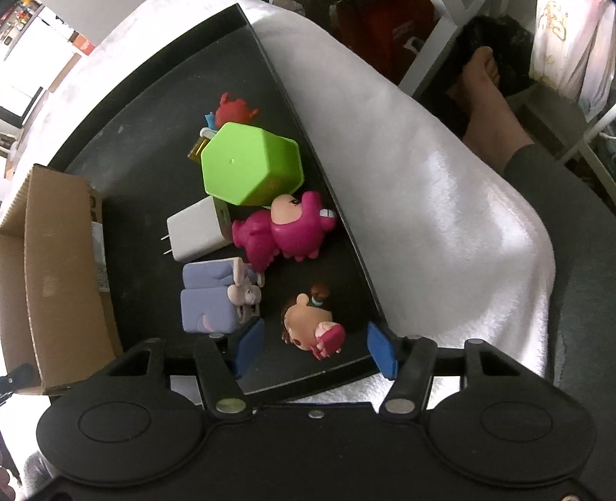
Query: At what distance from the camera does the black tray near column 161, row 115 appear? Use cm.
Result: 22.8 cm
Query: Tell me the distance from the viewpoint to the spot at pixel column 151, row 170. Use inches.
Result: 8.6 in
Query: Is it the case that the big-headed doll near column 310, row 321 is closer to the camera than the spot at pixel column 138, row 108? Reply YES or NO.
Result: YES
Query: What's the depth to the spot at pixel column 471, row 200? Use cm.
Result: 15.4 cm
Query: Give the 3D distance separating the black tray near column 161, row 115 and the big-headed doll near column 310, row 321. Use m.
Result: 0.240 m
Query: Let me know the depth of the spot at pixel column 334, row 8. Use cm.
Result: 31.0 cm
